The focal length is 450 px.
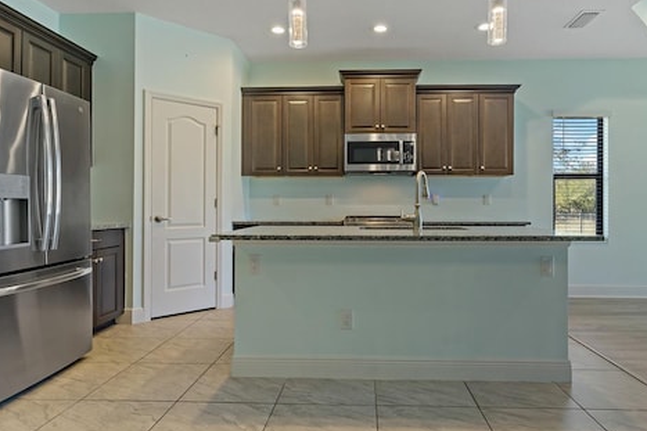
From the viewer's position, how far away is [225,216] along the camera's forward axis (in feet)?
15.6

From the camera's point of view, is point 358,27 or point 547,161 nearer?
point 358,27

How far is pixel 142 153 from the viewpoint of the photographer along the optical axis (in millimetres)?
4169

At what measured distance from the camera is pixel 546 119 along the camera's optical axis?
206 inches

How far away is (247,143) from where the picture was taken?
5.12 meters

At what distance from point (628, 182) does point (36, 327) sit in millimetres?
5860

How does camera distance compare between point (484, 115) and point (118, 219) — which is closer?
point (118, 219)

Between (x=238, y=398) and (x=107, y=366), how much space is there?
1096 mm

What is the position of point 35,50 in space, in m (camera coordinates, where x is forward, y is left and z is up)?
(3.52, 2.21, 1.27)

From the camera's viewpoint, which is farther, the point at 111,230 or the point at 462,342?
the point at 111,230

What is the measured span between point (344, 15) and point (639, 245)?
4.27 meters

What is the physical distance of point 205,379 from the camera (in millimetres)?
2857

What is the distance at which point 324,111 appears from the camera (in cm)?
504

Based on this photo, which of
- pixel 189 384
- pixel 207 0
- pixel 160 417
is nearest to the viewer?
pixel 160 417

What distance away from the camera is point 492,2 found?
237cm

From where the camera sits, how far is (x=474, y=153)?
194 inches

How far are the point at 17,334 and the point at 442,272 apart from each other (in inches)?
95.8

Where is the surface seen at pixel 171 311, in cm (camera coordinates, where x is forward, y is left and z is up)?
(437, 144, -90)

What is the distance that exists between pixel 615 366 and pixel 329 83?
4024 millimetres

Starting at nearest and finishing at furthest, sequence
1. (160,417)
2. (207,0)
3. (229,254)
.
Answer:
(160,417), (207,0), (229,254)

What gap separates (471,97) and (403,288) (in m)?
2.98

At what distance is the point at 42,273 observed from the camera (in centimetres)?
270

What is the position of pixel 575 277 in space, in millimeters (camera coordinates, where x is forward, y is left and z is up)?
(5229, -2979, -732)
